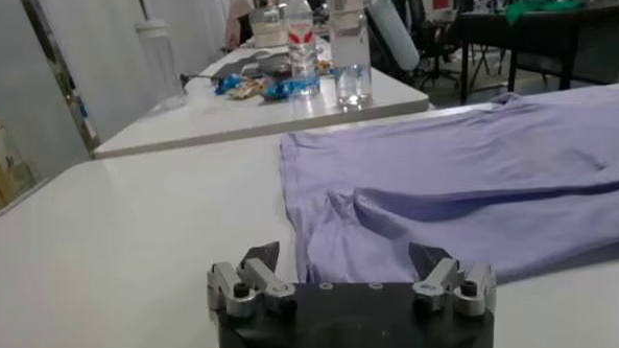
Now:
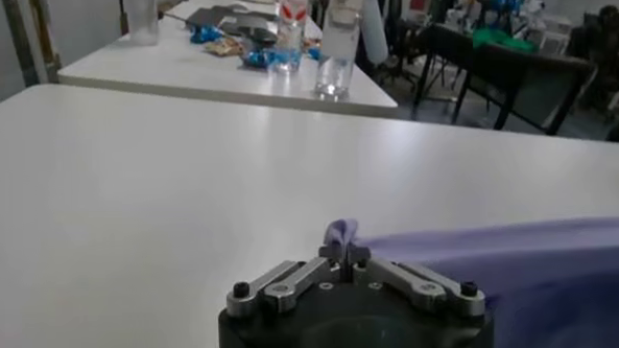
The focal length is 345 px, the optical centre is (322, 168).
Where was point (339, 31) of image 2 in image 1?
[347, 39]
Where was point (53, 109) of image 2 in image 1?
[87, 182]
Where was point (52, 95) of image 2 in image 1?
[90, 170]
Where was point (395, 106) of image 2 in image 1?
[425, 98]
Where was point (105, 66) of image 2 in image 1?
[138, 134]
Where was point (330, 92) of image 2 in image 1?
[353, 102]
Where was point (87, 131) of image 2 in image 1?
[113, 195]
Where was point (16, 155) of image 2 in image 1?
[47, 232]
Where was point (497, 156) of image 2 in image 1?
[557, 119]
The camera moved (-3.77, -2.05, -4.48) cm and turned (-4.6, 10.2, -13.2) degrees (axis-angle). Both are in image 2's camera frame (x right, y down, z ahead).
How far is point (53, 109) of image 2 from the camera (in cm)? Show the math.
Match in image 1: (87, 182)
Lens distortion: small
Without the rotation = (87, 182) rotated by (4.6, -10.2, 13.2) degrees = (-11, 84)
Disparity in x = -11 − 53 = -64 px
Pixels from centre = -11 − 322 = -333 px
Depth = (focal length × move right − pixels from centre × move ahead) ÷ disparity = (345 × (-3.77) − (-333) × (-4.48)) ÷ (-64) = (-1300.65 − 1491.84) ÷ (-64) = -2792.49 ÷ (-64) = 43.6 cm
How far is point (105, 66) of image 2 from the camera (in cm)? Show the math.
Match in image 1: (138, 134)
Lens distortion: small
Without the rotation = (138, 134) rotated by (4.6, -10.2, 13.2) degrees = (65, 45)
Disparity in x = 65 − 105 = -40 px
Pixels from centre = 65 − 322 = -257 px
Depth = (focal length × move right − pixels from centre × move ahead) ÷ disparity = (345 × (-3.77) − (-257) × (-4.48)) ÷ (-40) = (-1300.65 − 1151.36) ÷ (-40) = -2452.01 ÷ (-40) = 61.3 cm
